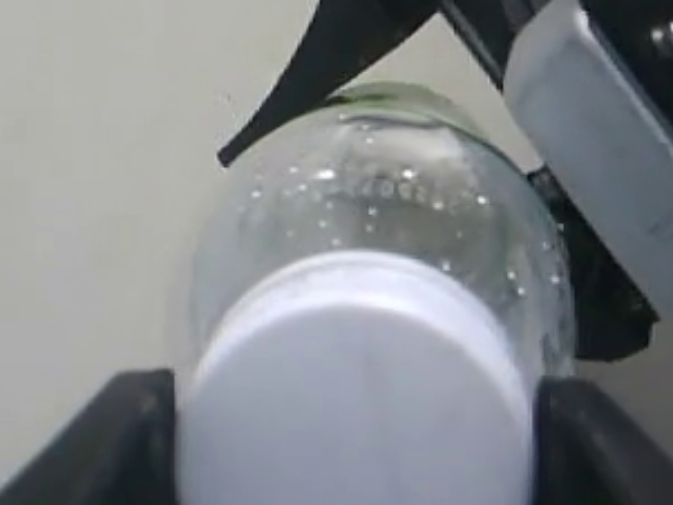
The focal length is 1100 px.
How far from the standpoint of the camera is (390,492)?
92 mm

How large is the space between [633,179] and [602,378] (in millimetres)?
164

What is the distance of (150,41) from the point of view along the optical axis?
0.377 metres

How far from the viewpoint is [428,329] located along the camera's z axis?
109 mm

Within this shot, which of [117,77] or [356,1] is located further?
[117,77]

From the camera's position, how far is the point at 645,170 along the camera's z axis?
0.187 m

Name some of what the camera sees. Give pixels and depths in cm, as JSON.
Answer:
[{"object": "bottle cap", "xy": [356, 472], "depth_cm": 10.1}]

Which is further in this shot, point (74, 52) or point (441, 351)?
point (74, 52)

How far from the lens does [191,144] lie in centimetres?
37.1

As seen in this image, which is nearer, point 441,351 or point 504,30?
point 441,351

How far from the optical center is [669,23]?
18.2 centimetres

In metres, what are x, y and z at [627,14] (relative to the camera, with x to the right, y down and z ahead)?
(0.049, -0.040, 0.183)

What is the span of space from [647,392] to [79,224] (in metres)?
0.192

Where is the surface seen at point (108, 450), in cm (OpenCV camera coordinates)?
(-2.0, 1.8, 10.1)

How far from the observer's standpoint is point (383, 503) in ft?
0.297

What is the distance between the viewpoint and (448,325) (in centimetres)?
10.9

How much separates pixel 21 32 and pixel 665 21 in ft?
0.868
